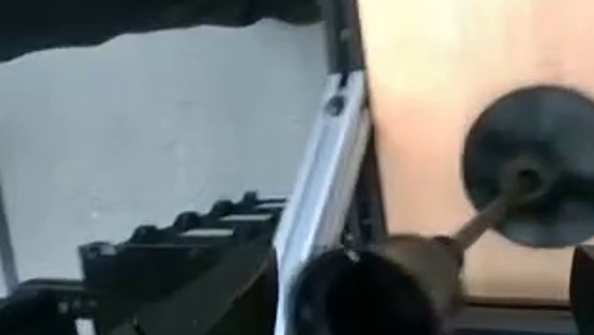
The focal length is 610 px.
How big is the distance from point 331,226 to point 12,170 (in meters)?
1.753

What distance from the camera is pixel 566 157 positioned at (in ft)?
0.740

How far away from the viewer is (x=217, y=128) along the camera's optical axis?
136.2 centimetres

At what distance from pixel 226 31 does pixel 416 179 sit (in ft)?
3.549

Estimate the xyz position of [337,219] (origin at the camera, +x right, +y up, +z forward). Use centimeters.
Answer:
(1.8, -2.3, 26.8)

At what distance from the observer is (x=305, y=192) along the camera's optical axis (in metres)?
0.266

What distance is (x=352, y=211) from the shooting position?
0.300 metres

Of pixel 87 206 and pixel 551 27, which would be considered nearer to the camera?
pixel 551 27

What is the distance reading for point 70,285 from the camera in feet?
1.403

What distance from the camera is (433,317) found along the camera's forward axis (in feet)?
0.347

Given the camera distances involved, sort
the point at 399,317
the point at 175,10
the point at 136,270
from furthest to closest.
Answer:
the point at 175,10, the point at 136,270, the point at 399,317

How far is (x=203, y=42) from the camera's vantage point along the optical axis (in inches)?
52.78

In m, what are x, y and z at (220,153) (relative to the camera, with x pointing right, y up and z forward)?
(-0.164, 0.032, 1.371)

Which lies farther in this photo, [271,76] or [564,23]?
[271,76]

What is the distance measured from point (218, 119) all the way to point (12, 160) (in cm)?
77.9

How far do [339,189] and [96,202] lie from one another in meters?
1.473

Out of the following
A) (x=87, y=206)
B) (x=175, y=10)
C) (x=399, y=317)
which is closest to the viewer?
(x=399, y=317)

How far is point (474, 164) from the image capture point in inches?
9.90

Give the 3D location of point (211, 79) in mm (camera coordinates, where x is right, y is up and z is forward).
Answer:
(-181, 190, 1347)

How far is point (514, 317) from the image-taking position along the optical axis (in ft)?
0.815

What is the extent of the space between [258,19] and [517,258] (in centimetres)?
96.0

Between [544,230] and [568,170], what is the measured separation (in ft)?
0.091
